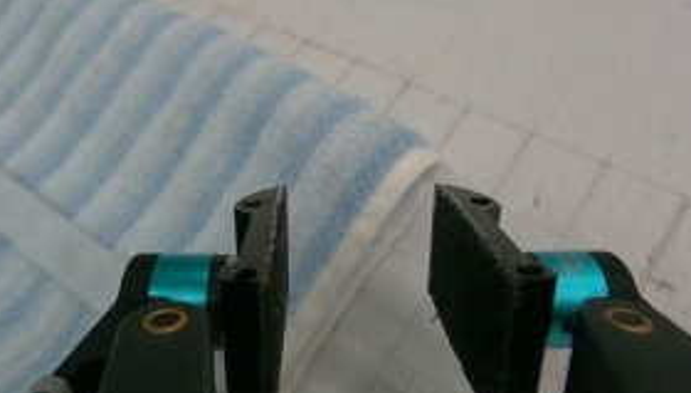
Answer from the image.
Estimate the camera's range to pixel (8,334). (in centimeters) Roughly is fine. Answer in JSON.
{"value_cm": 13}
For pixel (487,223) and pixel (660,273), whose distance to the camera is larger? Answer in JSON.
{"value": "pixel (660,273)"}
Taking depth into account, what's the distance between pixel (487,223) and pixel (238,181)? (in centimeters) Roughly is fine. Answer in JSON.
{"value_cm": 8}
